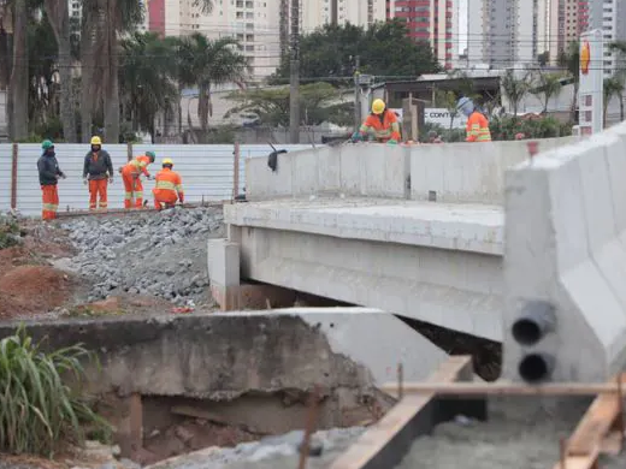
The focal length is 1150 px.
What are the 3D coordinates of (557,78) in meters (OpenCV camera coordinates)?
(14.59, -9.28, 68.36)

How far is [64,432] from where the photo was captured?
8787 millimetres

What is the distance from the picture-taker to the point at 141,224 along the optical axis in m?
22.4

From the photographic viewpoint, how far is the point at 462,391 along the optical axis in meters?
6.19

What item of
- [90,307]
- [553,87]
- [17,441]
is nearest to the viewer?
[17,441]

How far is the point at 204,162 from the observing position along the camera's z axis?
35.3m

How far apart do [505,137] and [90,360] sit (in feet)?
130

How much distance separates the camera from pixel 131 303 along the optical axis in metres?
15.4

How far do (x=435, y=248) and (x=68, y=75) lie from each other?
3322 centimetres

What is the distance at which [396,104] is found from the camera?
71.6m

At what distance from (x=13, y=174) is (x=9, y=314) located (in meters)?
20.2

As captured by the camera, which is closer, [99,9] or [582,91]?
[582,91]

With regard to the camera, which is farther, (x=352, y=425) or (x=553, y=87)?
(x=553, y=87)

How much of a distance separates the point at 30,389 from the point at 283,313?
226 centimetres

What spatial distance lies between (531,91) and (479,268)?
191 feet

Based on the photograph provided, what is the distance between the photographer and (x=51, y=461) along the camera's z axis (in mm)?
8428

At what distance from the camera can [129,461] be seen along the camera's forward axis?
933 cm

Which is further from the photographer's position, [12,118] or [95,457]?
[12,118]

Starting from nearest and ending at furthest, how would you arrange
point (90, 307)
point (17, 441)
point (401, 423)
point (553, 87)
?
point (401, 423)
point (17, 441)
point (90, 307)
point (553, 87)

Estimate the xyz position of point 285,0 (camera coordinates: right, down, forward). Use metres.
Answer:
(-1.24, -10.73, 52.75)

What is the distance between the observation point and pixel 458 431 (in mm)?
6390

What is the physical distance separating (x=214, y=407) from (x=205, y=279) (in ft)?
22.3

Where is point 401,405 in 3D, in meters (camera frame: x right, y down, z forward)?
(0.48, 0.92, 6.19)
